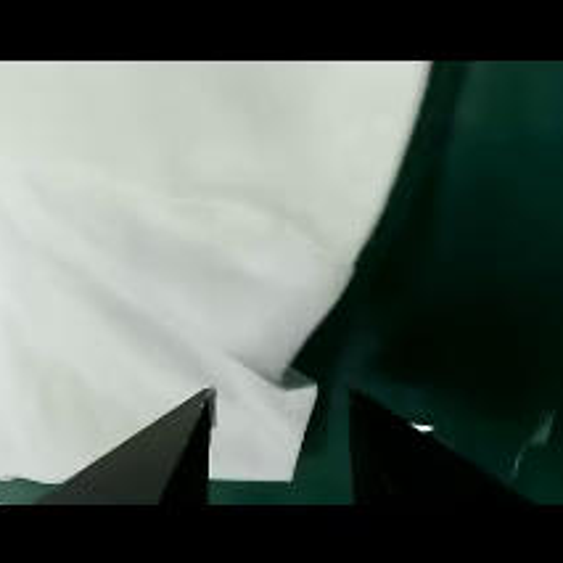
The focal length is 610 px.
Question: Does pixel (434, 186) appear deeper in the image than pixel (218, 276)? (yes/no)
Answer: no

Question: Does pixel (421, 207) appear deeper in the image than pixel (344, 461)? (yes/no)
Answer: no

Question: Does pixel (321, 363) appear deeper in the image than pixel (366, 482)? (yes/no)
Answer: yes

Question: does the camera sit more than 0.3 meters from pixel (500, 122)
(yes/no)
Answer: no

